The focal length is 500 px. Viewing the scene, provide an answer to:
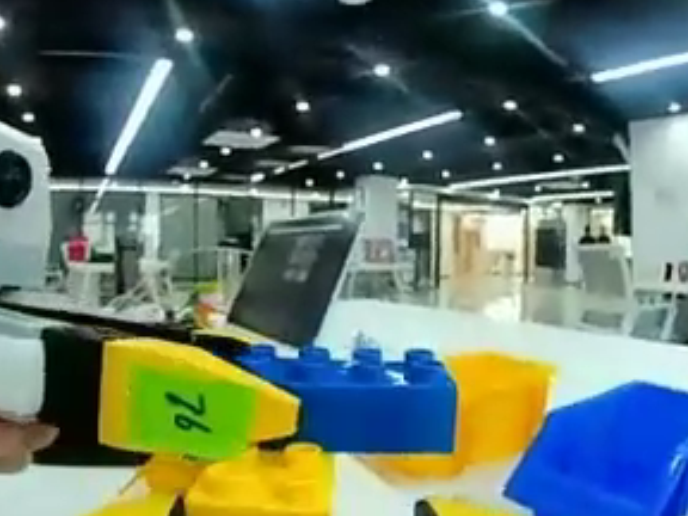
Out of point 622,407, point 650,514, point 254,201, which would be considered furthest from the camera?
point 254,201

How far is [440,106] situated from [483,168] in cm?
86.0

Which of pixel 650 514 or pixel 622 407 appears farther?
pixel 622 407

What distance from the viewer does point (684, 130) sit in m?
4.22

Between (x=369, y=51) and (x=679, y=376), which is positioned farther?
(x=369, y=51)

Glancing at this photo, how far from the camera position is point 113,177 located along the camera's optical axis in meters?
5.38

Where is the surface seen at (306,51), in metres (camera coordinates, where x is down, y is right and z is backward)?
(-1.715, -0.284, -3.925)

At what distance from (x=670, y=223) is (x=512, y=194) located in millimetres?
1757

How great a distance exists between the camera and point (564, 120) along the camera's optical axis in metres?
4.84

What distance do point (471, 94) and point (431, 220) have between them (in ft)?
4.52

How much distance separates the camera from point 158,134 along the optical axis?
204.35 inches

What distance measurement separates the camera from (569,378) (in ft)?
2.32

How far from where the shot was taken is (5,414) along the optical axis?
0.338ft

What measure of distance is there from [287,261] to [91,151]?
519.0 cm

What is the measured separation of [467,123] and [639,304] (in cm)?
298.9

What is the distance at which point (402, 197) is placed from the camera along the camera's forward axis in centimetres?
525.1

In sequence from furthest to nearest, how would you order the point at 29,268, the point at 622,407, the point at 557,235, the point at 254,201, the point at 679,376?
1. the point at 254,201
2. the point at 557,235
3. the point at 679,376
4. the point at 622,407
5. the point at 29,268

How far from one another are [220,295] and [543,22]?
10.779ft

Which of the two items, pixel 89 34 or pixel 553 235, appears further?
pixel 553 235

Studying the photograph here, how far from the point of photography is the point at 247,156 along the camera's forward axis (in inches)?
208.59

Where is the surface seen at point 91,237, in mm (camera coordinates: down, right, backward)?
(-244, -2917, -5337)

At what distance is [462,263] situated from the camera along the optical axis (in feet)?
16.81

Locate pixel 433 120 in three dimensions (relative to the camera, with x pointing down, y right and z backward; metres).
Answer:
(-1.365, 0.906, -4.851)
